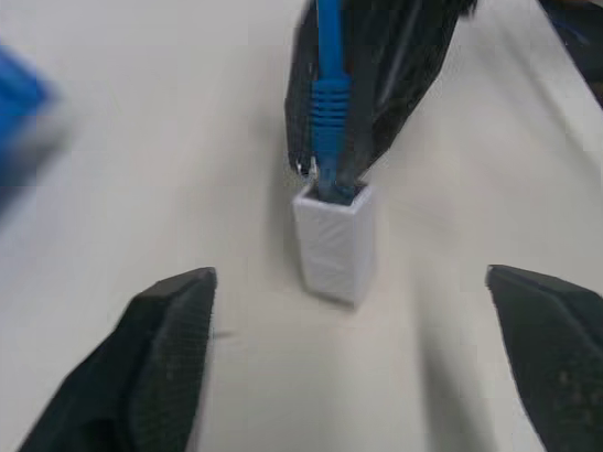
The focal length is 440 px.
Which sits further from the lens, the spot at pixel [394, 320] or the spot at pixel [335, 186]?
the spot at pixel [394, 320]
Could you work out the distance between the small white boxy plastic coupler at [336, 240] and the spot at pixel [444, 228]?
0.060 m
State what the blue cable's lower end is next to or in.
in the top of the small white block
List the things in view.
blue cable, white boxy coupler, black gripper fingers, dark plastic-like item, blue object, white surface
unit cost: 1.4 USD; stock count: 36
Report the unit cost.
1.4 USD
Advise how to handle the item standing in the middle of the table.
Grip it gently by its flat sides and avoid tugging on the attached cable.
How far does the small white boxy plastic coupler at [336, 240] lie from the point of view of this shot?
0.119 m
